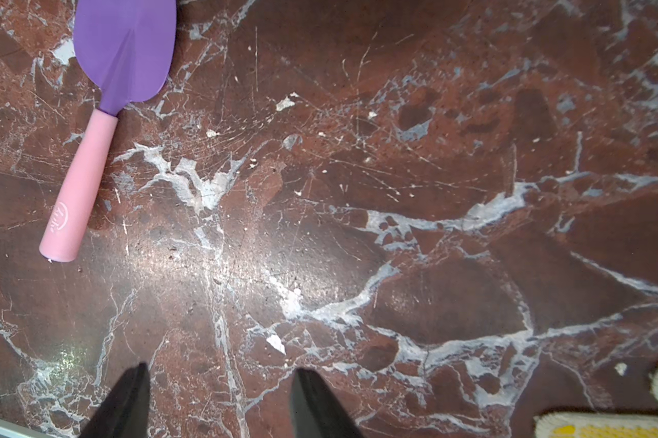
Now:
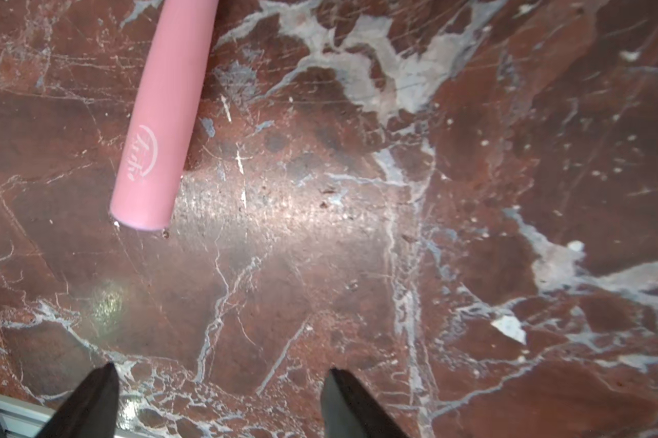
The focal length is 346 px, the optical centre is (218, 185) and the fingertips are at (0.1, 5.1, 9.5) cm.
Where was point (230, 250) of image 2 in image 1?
[119, 283]
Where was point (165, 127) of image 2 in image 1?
[74, 204]
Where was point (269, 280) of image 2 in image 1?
[142, 305]
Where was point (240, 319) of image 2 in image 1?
[125, 333]
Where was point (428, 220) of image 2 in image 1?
[225, 270]
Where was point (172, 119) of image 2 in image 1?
[79, 200]
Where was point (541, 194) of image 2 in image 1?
[276, 259]
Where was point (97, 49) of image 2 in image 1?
[48, 154]
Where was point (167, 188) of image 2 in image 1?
[73, 239]
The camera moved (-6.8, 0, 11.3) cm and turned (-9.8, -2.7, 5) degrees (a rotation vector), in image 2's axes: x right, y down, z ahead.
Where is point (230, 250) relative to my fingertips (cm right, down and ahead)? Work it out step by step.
Same point in image 1: (119, 283)
Lens distortion: small
Without the rotation = (119, 283) rotated by (9.8, 2.7, -5) degrees = (145, 228)
Parallax in x = 145 - 230 = -85 px
Pixels from centre = 145 - 218 = -73 px
Depth = (focal length * move right - pixels from centre * move ahead) / parallax = (346 * (-6.8) - (-73) * 11.3) / (-85) = (-2352.8 - (-824.9)) / (-85) = -1527.9 / (-85) = 18.0 cm
Right of the camera ~ 0.6 cm
Down from the camera ~ 3.2 cm
From the fingertips = (right, down, depth) - fingertips = (0.6, 3.2, 18.0) - (0.1, 5.1, 9.5) = (0.5, -1.9, 8.5) cm
Between the fingers? no
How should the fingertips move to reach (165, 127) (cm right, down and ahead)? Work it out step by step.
Same point in image 1: (74, 204)
Lens distortion: small
Without the rotation = (74, 204) rotated by (9.8, 2.7, -5) degrees = (92, 157)
Parallax in x = 92 - 165 = -73 px
Pixels from centre = 92 - 218 = -126 px
Depth = (focal length * move right - pixels from centre * move ahead) / parallax = (346 * (-6.8) - (-126) * 11.3) / (-73) = (-2352.8 - (-1423.8)) / (-73) = -929 / (-73) = 12.7 cm
Right of the camera = (x - centre x) * depth / focal length = (165 - 218) * 12.7 / 346 = -1.9 cm
Down from the camera = (y - centre y) * depth / focal length = (127 - 185) * 12.7 / 346 = -2.1 cm
From the fingertips = (right, down, depth) - fingertips = (-1.9, -2.1, 12.7) - (0.1, 5.1, 9.5) = (-2.0, -7.2, 3.2) cm
Between the fingers? no
